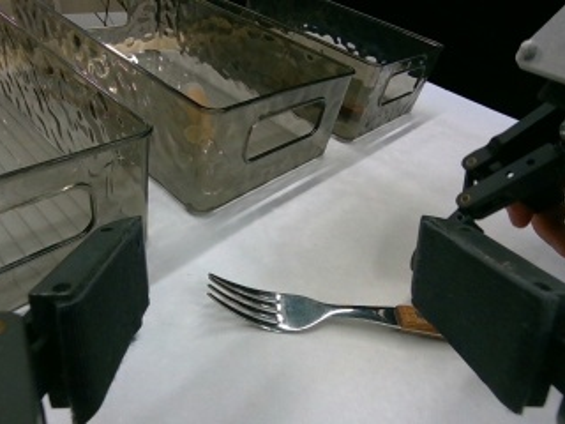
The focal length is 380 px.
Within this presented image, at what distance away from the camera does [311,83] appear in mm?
258

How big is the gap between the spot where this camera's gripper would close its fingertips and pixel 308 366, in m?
0.099

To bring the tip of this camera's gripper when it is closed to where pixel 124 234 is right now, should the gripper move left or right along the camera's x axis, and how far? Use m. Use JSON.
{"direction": "left", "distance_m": 0.036}

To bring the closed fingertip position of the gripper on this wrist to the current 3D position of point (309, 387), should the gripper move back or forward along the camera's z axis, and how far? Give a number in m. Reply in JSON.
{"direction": "forward", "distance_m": 0.064}

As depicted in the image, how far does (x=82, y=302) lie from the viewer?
0.063m

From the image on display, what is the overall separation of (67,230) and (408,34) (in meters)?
0.404

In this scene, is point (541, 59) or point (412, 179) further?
point (412, 179)

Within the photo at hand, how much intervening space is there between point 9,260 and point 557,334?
0.222 metres

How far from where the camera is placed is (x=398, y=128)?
42.6 cm

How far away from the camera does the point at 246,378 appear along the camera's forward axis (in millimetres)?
174

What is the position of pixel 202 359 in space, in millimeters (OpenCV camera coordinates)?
(-38, 69, 175)

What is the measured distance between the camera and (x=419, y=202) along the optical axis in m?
0.321

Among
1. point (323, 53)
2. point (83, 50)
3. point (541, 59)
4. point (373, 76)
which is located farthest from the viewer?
point (373, 76)

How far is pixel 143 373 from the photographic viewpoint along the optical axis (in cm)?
16.4

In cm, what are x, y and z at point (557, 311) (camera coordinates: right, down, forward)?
(4.7, 1.7, 7.0)

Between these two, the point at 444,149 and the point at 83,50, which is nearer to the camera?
the point at 83,50

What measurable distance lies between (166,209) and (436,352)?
179 mm

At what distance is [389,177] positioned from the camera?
0.342 m

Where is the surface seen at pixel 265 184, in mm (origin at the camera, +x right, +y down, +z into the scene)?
(-13, -21, 291)

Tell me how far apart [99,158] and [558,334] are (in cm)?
15.7

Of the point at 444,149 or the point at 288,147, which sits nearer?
the point at 288,147

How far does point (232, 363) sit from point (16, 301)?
0.337ft

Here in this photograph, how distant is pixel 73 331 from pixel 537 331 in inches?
3.20

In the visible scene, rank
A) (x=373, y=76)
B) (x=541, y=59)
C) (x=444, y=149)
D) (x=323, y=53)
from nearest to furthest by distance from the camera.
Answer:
(x=541, y=59) → (x=323, y=53) → (x=373, y=76) → (x=444, y=149)

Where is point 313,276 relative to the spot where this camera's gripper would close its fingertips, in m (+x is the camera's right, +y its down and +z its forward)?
(0.018, 0.031, 0.118)

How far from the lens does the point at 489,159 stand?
215mm

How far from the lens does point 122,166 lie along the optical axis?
0.553 feet
